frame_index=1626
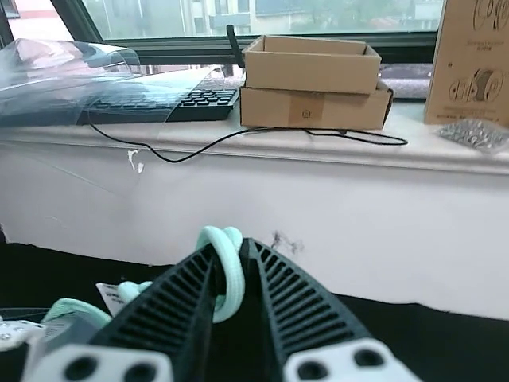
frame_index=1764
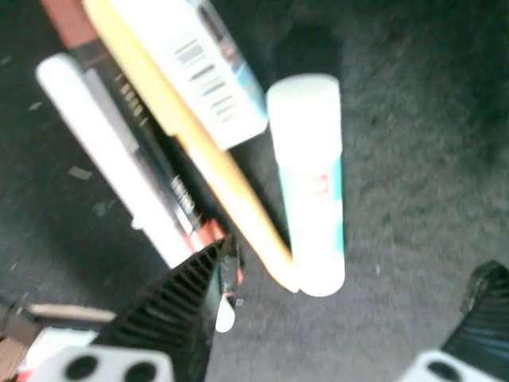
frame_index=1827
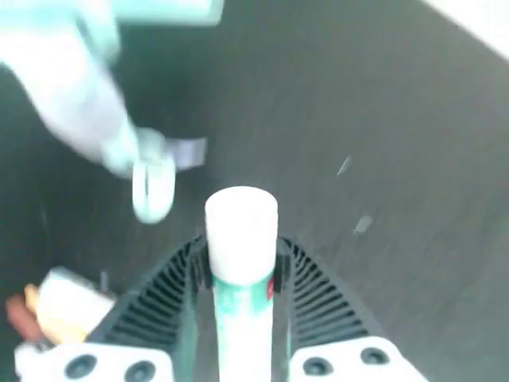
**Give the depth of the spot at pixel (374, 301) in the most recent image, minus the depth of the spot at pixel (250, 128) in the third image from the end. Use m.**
-0.173 m

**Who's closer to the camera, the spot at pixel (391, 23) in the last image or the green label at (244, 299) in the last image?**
the green label at (244, 299) in the last image

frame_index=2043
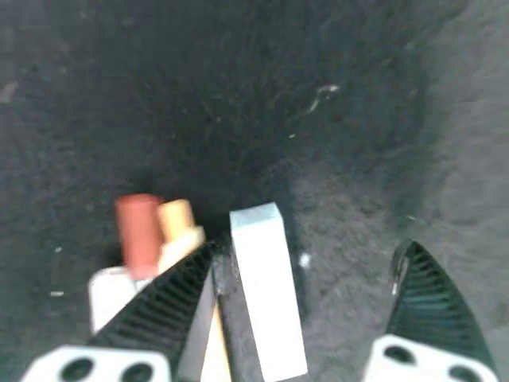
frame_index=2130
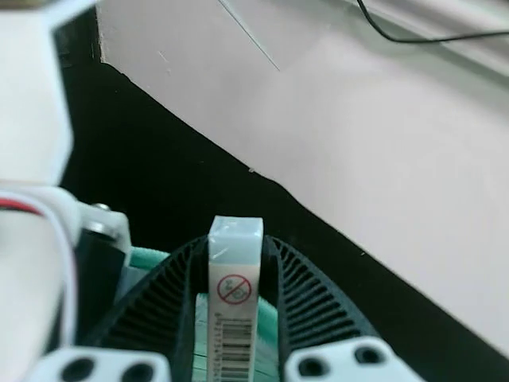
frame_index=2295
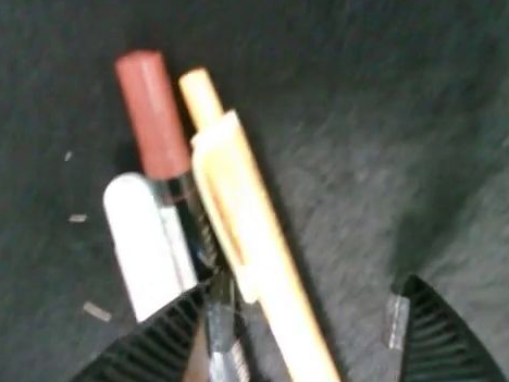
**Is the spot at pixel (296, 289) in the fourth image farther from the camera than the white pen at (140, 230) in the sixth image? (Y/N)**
Y

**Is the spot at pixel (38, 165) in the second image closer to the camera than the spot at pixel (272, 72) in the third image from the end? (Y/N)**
N

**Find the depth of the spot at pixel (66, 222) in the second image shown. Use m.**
0.172 m

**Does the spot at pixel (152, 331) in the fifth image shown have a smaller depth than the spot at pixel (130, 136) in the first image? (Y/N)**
Y

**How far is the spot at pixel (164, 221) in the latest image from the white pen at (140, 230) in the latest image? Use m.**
0.006 m

